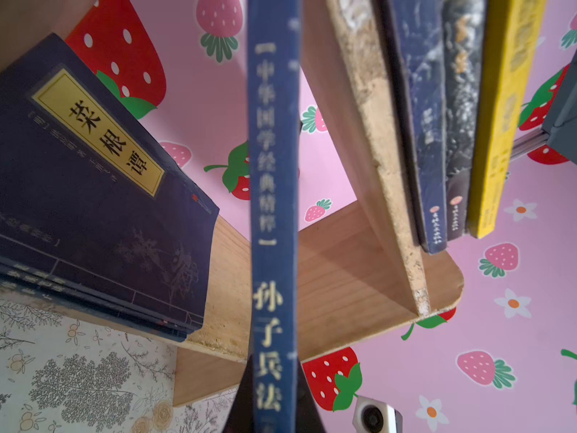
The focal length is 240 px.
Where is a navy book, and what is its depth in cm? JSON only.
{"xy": [69, 200], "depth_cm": 15.7}
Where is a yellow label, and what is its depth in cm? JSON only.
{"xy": [61, 95], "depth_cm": 16.3}
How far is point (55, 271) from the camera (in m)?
0.141
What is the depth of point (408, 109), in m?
0.094
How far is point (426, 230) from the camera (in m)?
0.150
